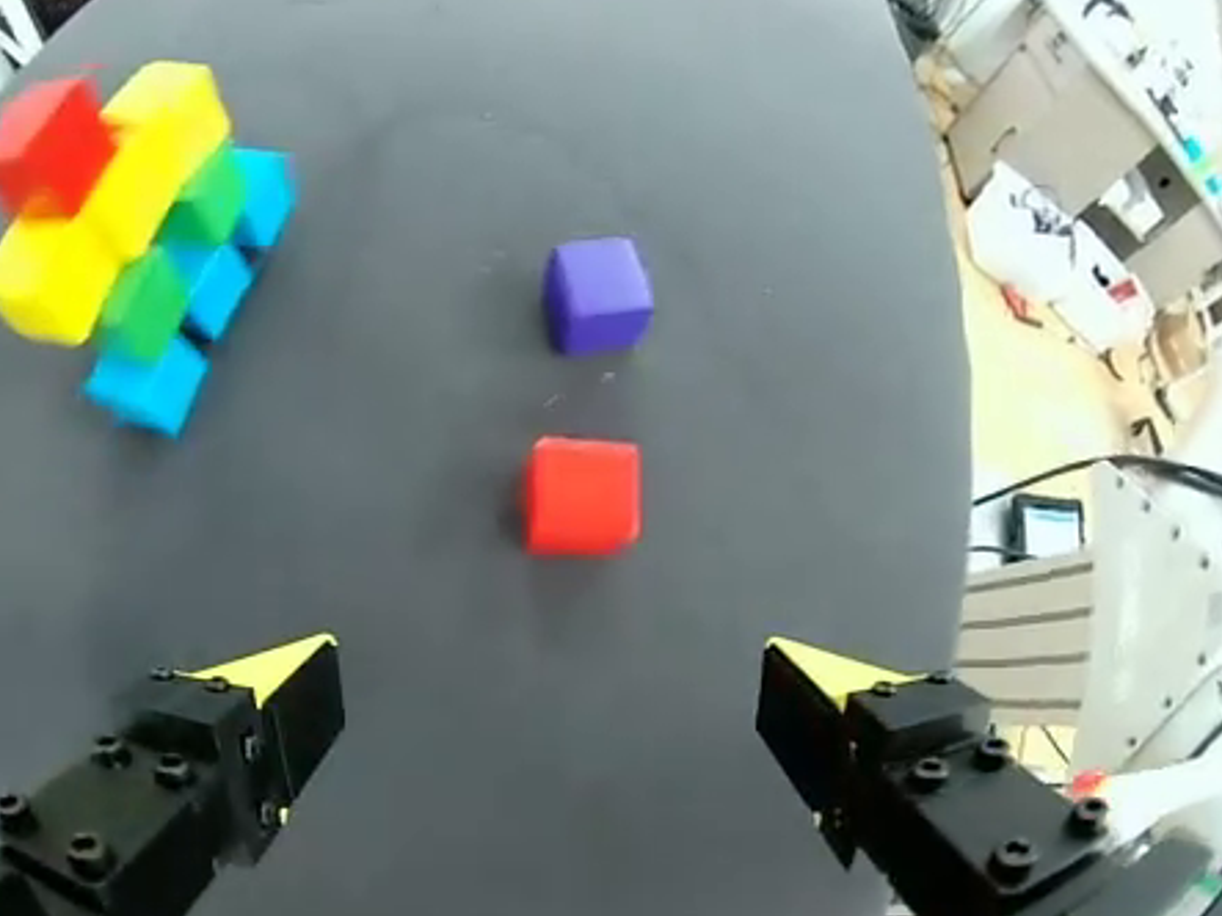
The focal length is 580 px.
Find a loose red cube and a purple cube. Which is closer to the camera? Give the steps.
Loose red cube: pixel (583, 498), depth ~ 17.1 cm
Purple cube: pixel (599, 296), depth ~ 19.1 cm
Compare the depths: 17.1 < 19.1
Answer: loose red cube
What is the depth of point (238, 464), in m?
0.187
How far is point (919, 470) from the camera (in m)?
0.225
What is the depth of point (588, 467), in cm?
17.4
